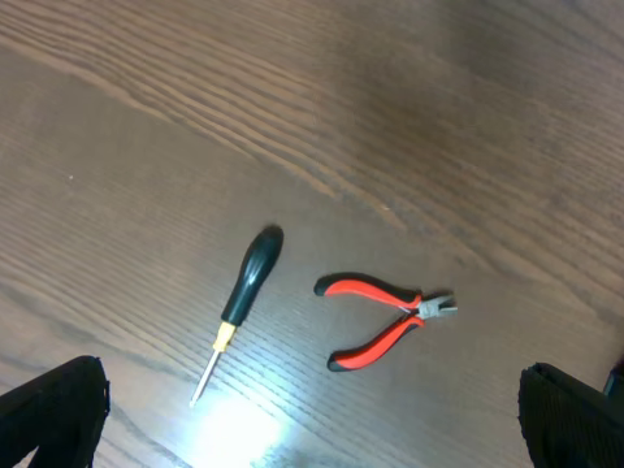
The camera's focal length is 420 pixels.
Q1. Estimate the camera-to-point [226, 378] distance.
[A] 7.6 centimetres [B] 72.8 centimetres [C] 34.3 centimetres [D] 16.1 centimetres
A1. C

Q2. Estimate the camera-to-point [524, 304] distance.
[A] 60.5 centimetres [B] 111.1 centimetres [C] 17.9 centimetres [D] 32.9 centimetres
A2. D

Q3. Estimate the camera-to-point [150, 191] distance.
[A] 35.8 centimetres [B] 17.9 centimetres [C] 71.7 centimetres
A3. A

